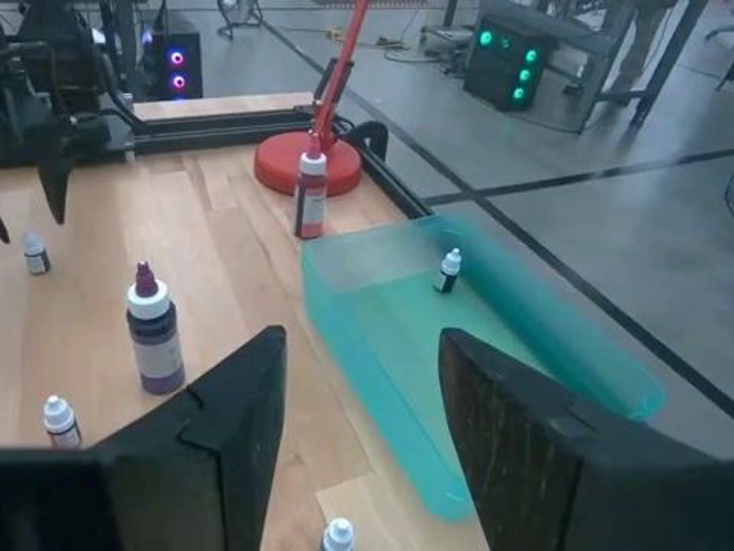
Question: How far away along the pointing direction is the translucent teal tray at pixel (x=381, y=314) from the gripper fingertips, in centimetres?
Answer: Close to 34.5cm.

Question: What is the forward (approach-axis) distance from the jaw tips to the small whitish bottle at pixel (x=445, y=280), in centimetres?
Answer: Around 37.7cm to go.

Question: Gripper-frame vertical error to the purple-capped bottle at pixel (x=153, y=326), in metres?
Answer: You'd move 0.102m down.

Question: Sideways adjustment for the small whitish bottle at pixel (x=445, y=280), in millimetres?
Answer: Close to 121mm right.

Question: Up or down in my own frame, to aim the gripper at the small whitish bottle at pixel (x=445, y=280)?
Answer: You'd move down.

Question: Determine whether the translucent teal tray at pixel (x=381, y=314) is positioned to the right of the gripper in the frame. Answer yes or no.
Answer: yes

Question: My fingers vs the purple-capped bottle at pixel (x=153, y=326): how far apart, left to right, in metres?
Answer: 0.125m left.

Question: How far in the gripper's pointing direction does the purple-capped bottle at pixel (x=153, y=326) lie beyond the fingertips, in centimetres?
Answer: About 21.8cm, forward only.

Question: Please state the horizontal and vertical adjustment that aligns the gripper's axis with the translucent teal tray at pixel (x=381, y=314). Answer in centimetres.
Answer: Move the gripper 5.3cm right and 15.1cm down.

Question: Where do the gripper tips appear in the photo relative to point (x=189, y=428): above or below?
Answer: The gripper tips appear above point (x=189, y=428) in the photo.

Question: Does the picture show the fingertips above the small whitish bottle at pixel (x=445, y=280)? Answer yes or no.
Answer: No.

